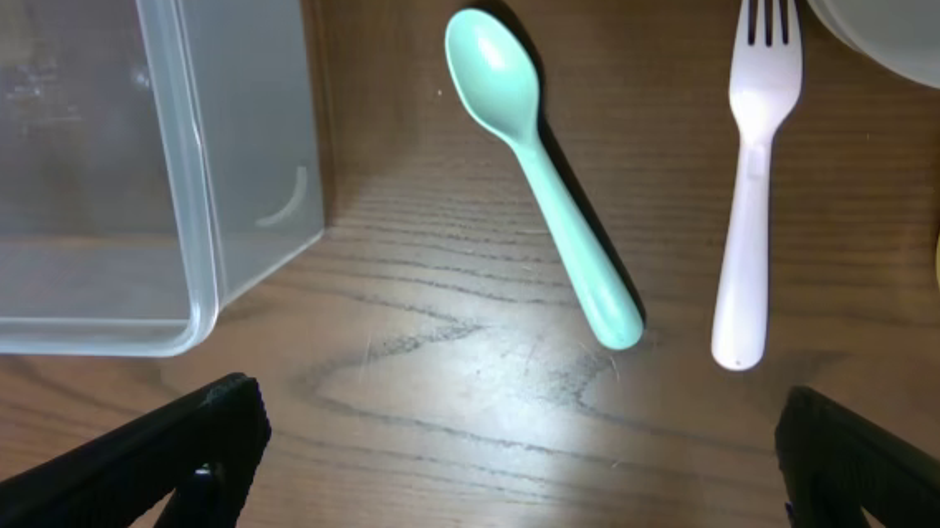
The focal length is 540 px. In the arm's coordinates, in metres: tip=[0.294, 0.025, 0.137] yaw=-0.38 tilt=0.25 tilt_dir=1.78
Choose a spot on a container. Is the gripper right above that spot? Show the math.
Container: at (156, 202)
Where the gripper would land: (560, 237)
Gap right in the image ≈ -0.204 m
Gap up in the image ≈ 0.007 m
Image right, in the arm's axes = (cos(yaw), sin(yaw)) = (cos(-0.38), sin(-0.38)) = (0.929, -0.371)
Image up, in the arm's axes = (-sin(yaw), cos(yaw)) = (0.371, 0.929)
Move = gap right × image right + gap up × image up = -0.204 × (0.929, -0.371) + 0.007 × (0.371, 0.929) = (-0.187, 0.082) m
Target = tip + move = (0.294, 0.025) + (-0.187, 0.082) = (0.107, 0.107) m
Length of the move = √((-0.187)² + 0.082²) = 0.204 m
Lined up (within 0.02 m)? 0.204 ≥ 0.02, so no
